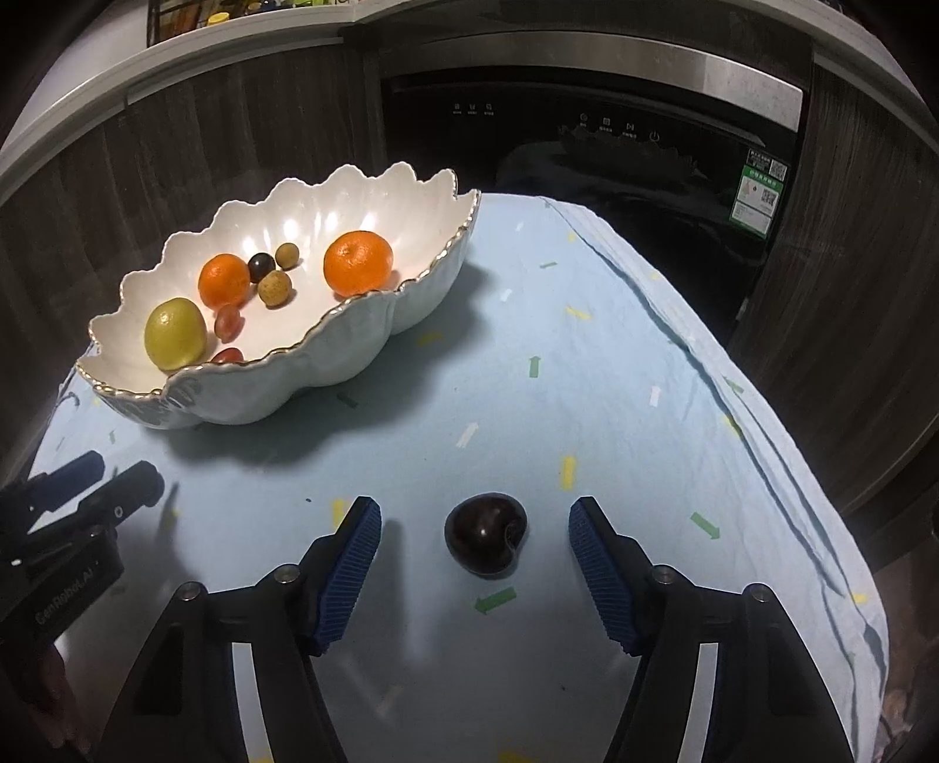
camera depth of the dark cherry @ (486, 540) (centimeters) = 11.0
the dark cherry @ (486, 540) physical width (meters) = 0.026
